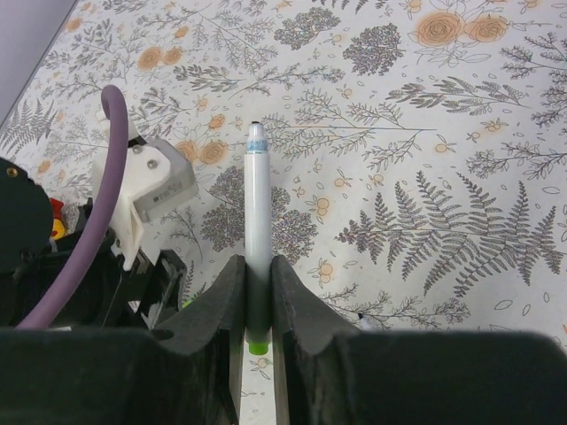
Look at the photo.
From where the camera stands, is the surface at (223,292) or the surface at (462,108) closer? the surface at (223,292)
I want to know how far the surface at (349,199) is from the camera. approximately 34.0 centimetres
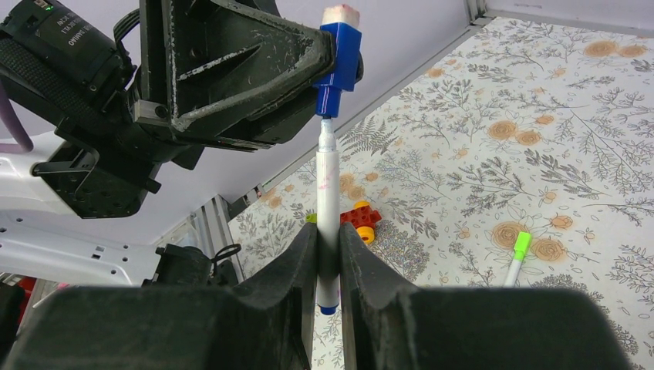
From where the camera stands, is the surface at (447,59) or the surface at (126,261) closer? the surface at (126,261)
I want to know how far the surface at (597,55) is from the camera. approximately 50.2 centimetres
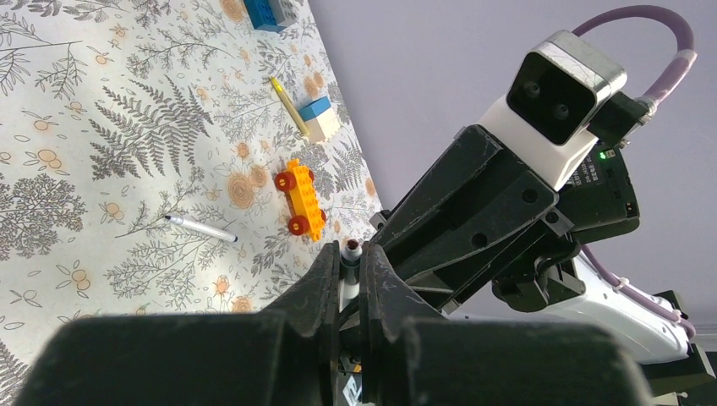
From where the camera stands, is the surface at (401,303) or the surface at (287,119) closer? the surface at (401,303)
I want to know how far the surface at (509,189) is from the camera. approximately 18.2 centimetres
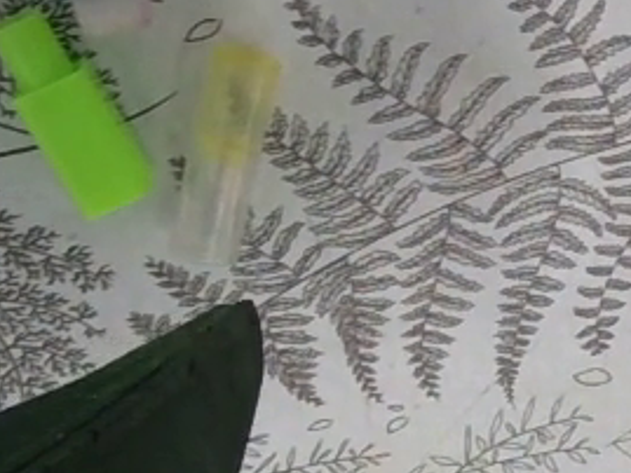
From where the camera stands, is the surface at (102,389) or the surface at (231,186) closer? the surface at (102,389)
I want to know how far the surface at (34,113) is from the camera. approximately 17.6 centimetres
